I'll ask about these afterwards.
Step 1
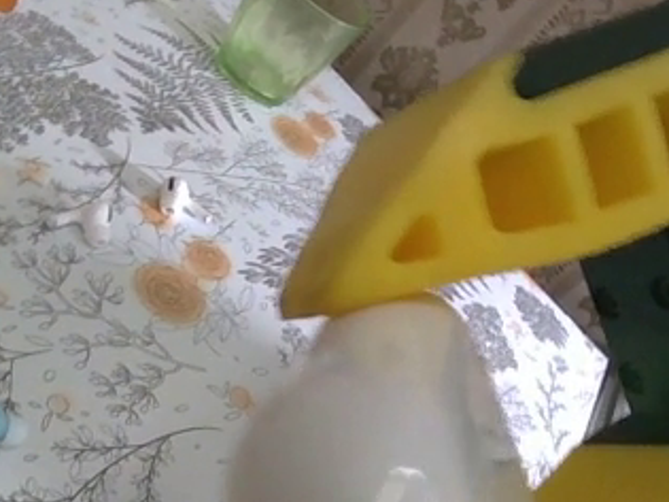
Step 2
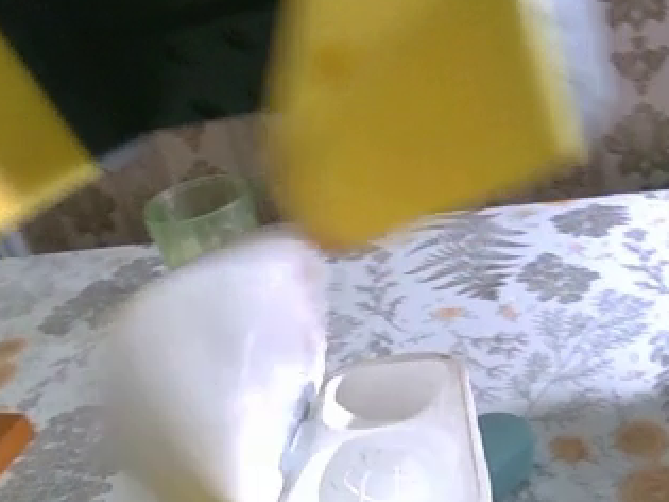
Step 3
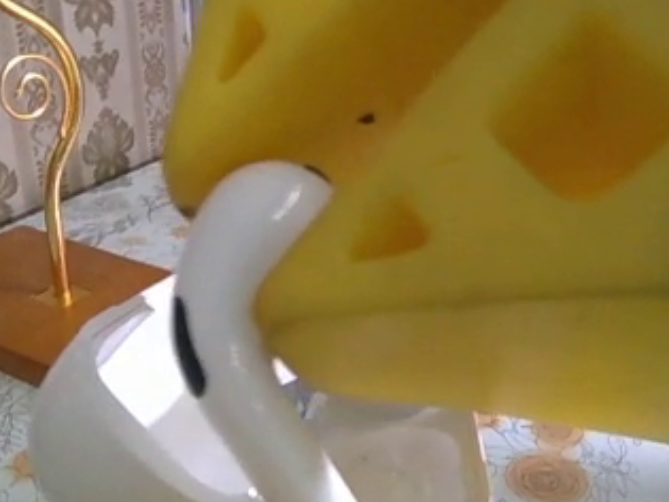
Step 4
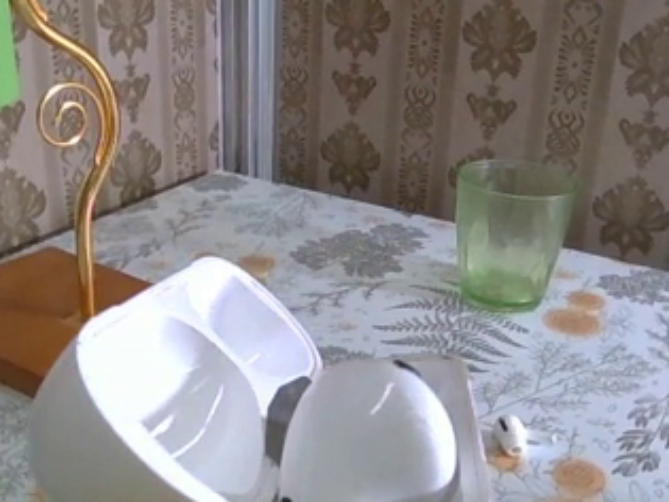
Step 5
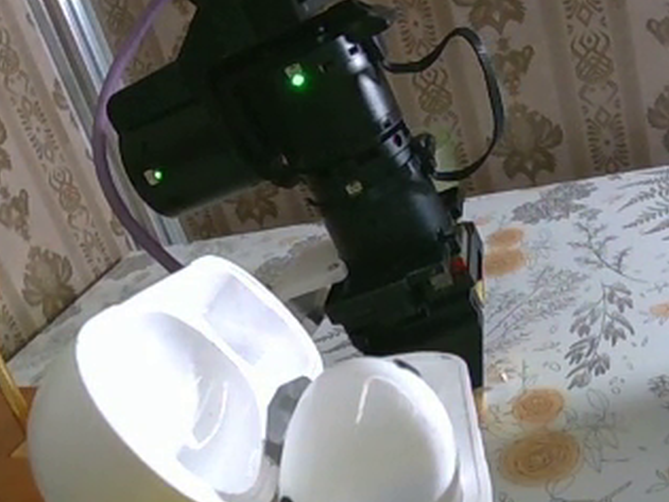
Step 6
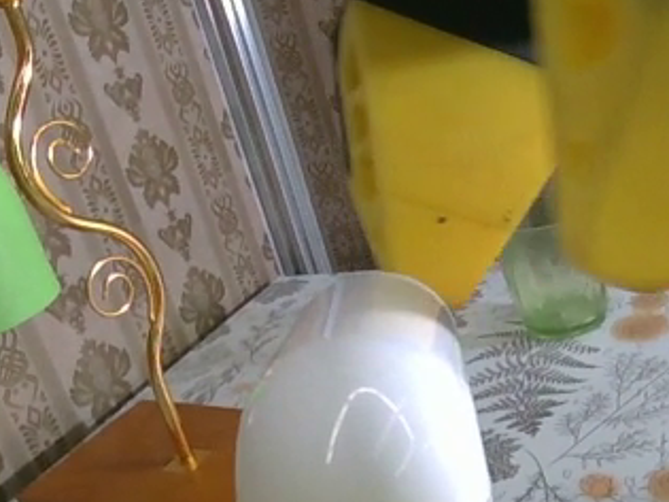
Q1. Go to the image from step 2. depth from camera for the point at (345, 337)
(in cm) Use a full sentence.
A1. The point at (345, 337) lies at roughly 58.9 centimetres from the camera.

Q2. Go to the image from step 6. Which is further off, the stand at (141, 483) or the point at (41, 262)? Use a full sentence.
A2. Comparing the point at (41, 262) and the stand at (141, 483), the more distant object is the stand at (141, 483).

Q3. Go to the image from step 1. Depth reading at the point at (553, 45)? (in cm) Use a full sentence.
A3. Along the camera's viewing axis, the point at (553, 45) is 9.8 centimetres out.

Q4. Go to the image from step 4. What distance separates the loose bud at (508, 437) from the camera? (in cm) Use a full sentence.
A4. Looking through the camera, the loose bud at (508, 437) is about 42.7 centimetres away.

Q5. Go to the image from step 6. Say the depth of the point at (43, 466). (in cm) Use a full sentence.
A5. The point at (43, 466) sits 64.1 centimetres from the camera.

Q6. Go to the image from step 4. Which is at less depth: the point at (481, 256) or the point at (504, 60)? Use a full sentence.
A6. Between the point at (481, 256) and the point at (504, 60), the one that comes first in depth is the point at (481, 256).

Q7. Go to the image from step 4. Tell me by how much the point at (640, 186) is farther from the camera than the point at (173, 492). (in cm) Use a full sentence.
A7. The point at (640, 186) is more remote from the camera than the point at (173, 492) by 64.0 centimetres.

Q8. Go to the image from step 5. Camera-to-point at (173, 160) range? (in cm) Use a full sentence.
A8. Along the camera's viewing axis, the point at (173, 160) is 39.3 centimetres out.

